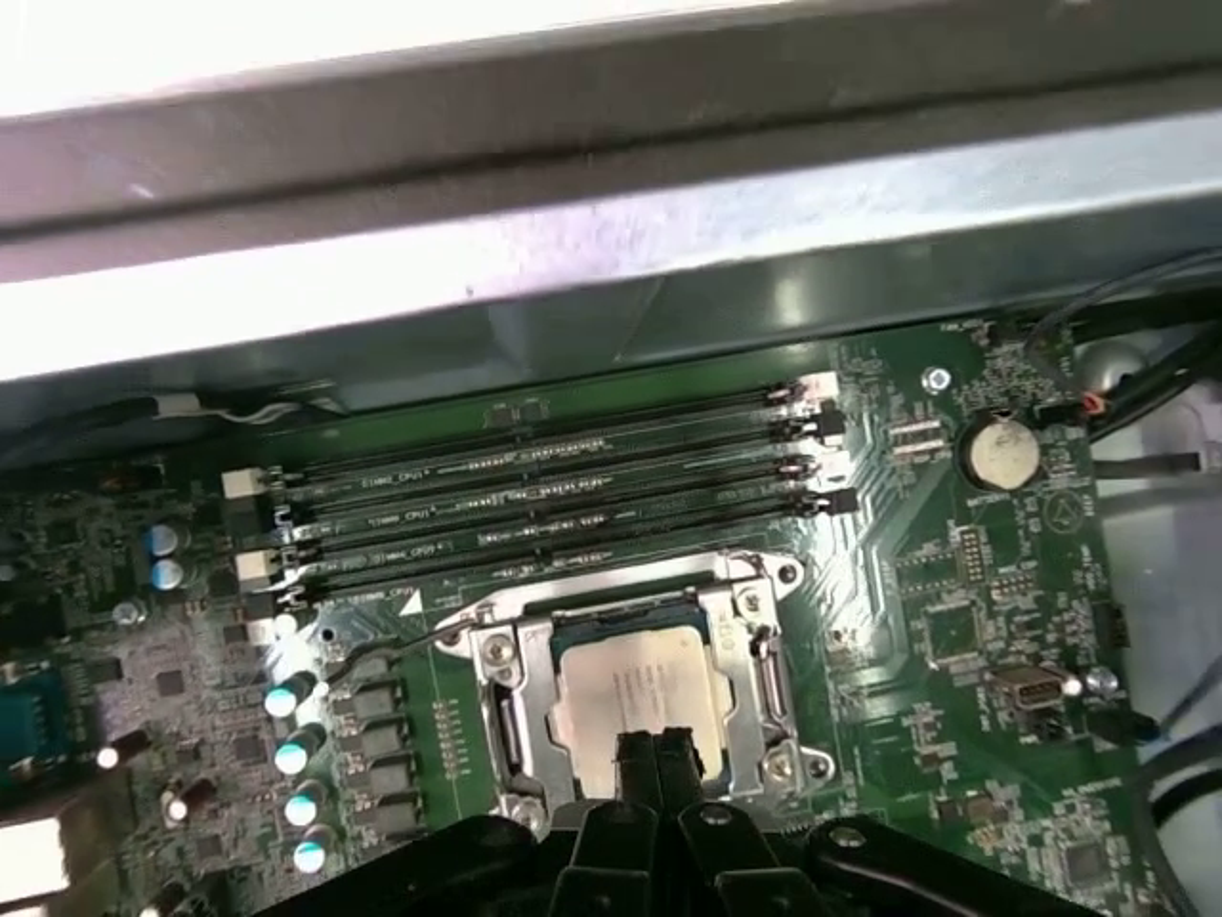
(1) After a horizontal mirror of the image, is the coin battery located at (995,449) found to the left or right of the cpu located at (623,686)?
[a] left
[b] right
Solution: [a] left
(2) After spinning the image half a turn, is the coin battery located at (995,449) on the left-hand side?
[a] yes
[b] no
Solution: [a] yes
